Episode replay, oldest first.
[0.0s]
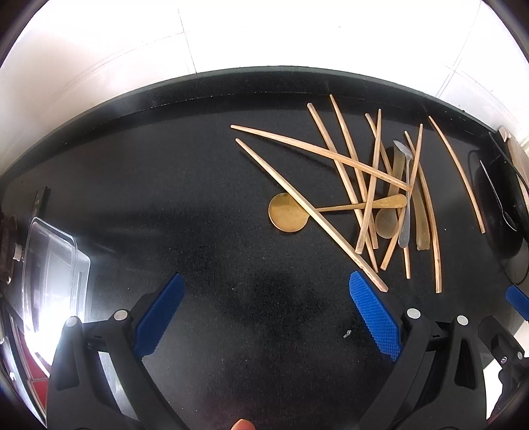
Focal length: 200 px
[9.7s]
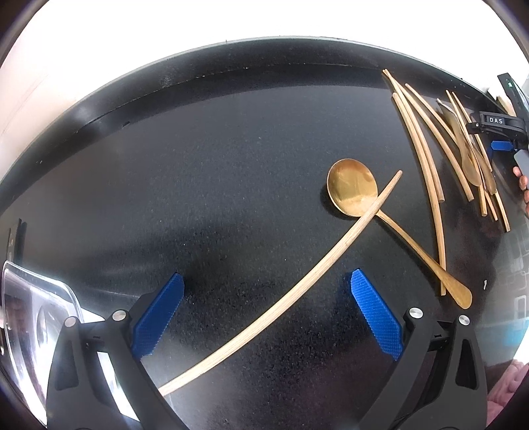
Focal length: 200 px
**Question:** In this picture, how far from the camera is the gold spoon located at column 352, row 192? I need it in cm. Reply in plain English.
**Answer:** Approximately 14.3 cm.

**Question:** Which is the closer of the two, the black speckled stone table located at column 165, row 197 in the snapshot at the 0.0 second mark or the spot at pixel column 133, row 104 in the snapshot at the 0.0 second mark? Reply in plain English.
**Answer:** The closer one is the black speckled stone table located at column 165, row 197 in the snapshot at the 0.0 second mark.

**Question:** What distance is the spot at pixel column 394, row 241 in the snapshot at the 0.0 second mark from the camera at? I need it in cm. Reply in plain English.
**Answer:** About 20.3 cm.

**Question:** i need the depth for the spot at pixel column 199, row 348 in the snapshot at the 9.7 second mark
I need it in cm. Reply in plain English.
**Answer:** I'd estimate 10.4 cm.

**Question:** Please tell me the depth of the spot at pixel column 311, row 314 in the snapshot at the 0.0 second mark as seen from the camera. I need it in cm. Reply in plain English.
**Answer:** 18.6 cm from the camera.

